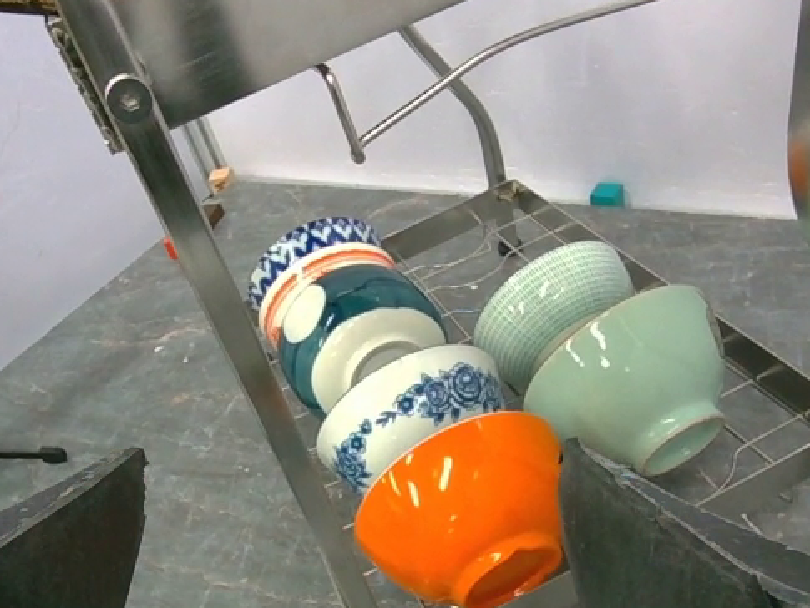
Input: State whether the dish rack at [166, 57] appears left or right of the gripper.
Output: That's left.
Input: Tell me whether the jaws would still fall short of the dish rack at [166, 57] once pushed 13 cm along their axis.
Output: no
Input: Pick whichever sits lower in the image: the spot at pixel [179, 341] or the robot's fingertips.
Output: The robot's fingertips are lower in the image.
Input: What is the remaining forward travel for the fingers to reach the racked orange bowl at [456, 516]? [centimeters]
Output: Approx. 7.7 cm.
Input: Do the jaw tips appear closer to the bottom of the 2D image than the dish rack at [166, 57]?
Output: Yes.
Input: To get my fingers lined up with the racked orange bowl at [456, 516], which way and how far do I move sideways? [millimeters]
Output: About 46 mm to the right.
